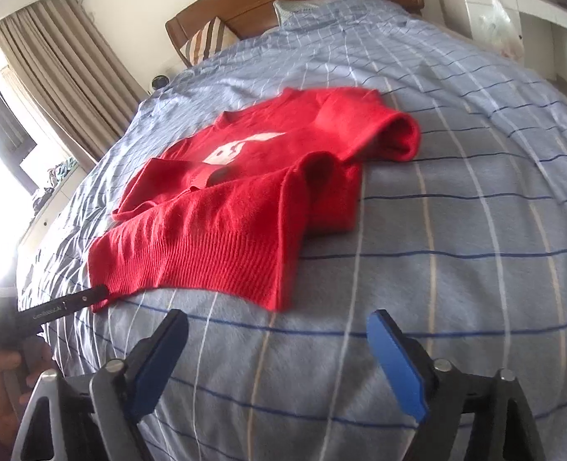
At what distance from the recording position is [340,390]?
11.4 cm

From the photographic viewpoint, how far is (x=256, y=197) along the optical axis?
0.617 feet

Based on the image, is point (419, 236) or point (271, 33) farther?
point (271, 33)

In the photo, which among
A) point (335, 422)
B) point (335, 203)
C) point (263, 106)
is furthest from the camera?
point (263, 106)

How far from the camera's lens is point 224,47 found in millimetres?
1379

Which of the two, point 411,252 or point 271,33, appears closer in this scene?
point 411,252

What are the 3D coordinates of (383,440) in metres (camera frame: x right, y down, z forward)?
(0.054, 0.108, 0.092)

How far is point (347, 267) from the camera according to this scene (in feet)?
0.508

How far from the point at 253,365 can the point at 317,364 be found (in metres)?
0.039

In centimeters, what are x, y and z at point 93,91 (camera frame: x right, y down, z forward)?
(-161.2, -123.1, 149.7)

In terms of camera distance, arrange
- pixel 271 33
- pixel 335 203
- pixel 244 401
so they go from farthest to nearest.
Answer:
1. pixel 271 33
2. pixel 335 203
3. pixel 244 401

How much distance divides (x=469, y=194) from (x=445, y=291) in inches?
3.30

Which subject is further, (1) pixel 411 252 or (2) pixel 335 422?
(1) pixel 411 252

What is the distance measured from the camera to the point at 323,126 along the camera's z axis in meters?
0.257

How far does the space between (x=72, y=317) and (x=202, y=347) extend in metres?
0.288

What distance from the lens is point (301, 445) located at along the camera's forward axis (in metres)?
0.108

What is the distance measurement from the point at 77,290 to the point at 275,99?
448mm

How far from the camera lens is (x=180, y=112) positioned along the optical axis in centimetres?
71.5

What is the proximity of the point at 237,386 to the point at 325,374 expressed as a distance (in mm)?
56

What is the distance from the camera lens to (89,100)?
4.860 feet

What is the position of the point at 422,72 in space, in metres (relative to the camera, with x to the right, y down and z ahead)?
(0.211, -0.240, 0.289)

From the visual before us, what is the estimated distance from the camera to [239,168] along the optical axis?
264 millimetres

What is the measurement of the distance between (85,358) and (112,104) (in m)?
2.333
